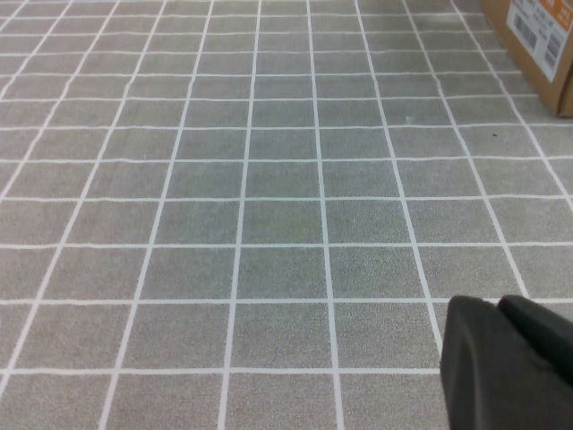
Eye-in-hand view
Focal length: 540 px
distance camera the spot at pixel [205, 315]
about 10.6 inches
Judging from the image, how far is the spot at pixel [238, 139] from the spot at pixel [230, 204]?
about 2.8 inches
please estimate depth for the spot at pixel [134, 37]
about 19.8 inches
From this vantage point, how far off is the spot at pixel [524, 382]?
about 3.0 inches
